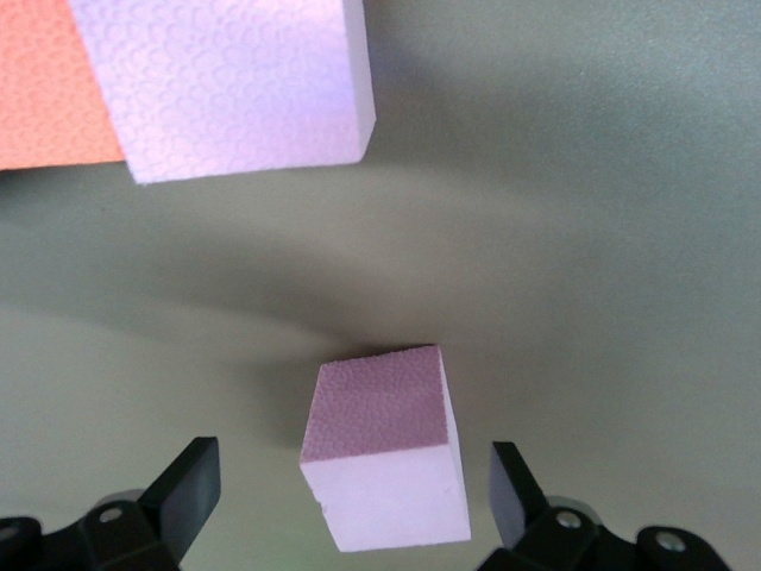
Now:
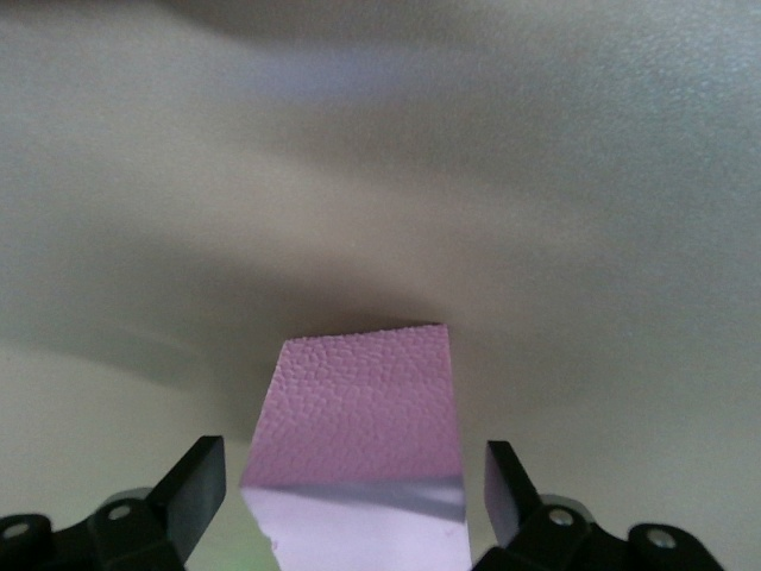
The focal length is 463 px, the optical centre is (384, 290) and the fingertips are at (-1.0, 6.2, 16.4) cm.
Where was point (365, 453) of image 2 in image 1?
[383, 436]
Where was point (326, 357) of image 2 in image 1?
[352, 374]
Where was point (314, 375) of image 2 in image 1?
[345, 387]
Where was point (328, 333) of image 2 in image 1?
[353, 357]
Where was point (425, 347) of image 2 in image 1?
[423, 362]
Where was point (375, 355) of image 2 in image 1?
[387, 370]
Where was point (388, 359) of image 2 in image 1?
[397, 372]
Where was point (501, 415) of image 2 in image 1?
[493, 411]
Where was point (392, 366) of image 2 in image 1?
[400, 377]
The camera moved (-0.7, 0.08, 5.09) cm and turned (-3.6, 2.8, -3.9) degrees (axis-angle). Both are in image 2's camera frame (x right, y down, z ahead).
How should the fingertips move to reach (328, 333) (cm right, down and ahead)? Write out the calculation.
Same point in image 1: (353, 357)
Lens distortion: small
Without the rotation = (353, 357) rotated by (3.6, -2.8, 3.9) degrees = (327, 325)
Shift in y = 325 - 333 = -8 px, too small to triangulate
Estimated depth ≈ 16.6 cm
Right of the camera = (x - centre x) · depth / focal length = (328 - 384) · 16.6 / 463 = -2.0 cm
Down from the camera = (y - centre y) · depth / focal length = (333 - 290) · 16.6 / 463 = 1.5 cm
From the fingertips = (right, down, depth) - fingertips = (-2.0, 1.5, 16.6) - (-1.0, 6.2, 16.4) = (-1.0, -4.7, 0.2) cm
Between the fingers? no
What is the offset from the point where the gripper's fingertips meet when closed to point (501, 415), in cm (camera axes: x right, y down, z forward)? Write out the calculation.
Same point in image 1: (493, 411)
Lens distortion: small
Without the rotation = (493, 411) rotated by (3.6, -2.8, 3.9) degrees = (461, 386)
Shift in x = 461 - 501 = -40 px
Pixels from centre = 461 - 384 = 77 px
Depth = (focal length · move right - pixels from centre · move ahead) / shift = (463 · (-0.7) - 77 · 5.09) / (-40) = (-324.1 - 391.93) / (-40) = -716.03 / (-40) = 17.9 cm
Right of the camera = (x - centre x) · depth / focal length = (501 - 384) · 17.9 / 463 = 4.5 cm
Down from the camera = (y - centre y) · depth / focal length = (415 - 290) · 17.9 / 463 = 4.8 cm
From the fingertips = (right, down, depth) - fingertips = (4.5, 4.8, 17.9) - (-1.0, 6.2, 16.4) = (5.5, -1.4, 1.5) cm
Between the fingers? no
